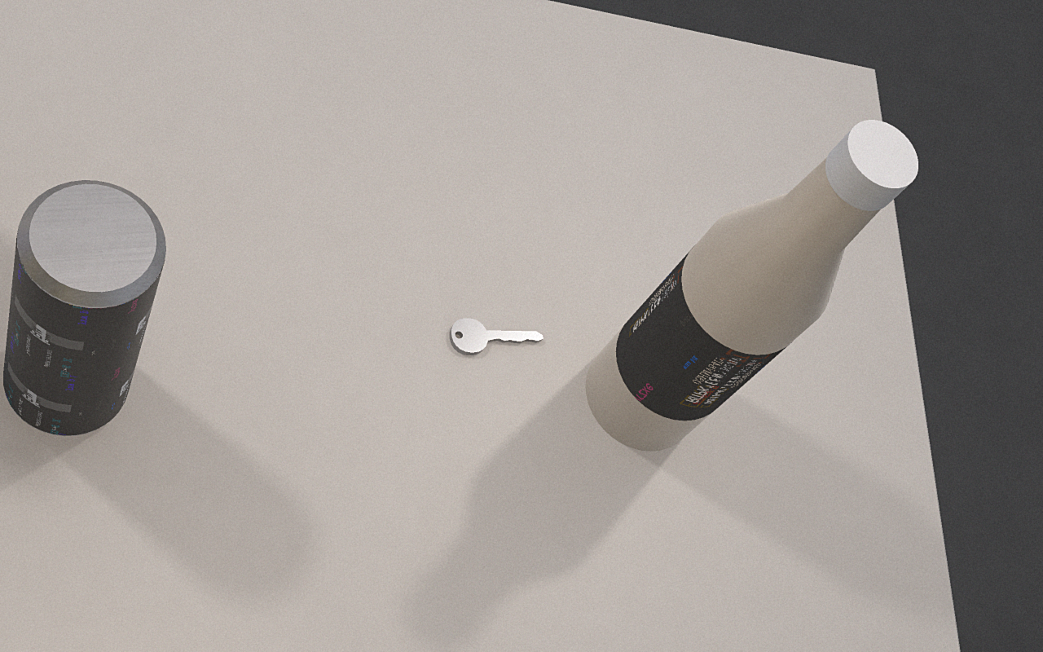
Prompt: What distance separates the can at [80, 304] from the spot at [835, 135]? Use m.
Response: Approximately 0.494 meters.

Prompt: Estimate the camera's range to the bottle at [743, 293]. Use m.
Response: I'd say 0.625 meters.

Prompt: From this vantage point, how far off is the spot at [687, 386]? Use m.
Response: Roughly 0.686 meters from the viewpoint.

Prompt: How far would I have to move to get from the spot at [589, 46] to the key at [481, 337] in a straight line? Use m.
Response: Around 0.204 meters.

Prompt: depth check: the can at [80, 304] vs the key at [481, 337], which is farther
Response: The key, I'd say.

Prompt: Checking: how far is the spot at [341, 101] from my camera right now? Use m.
Response: It's 0.781 meters away.

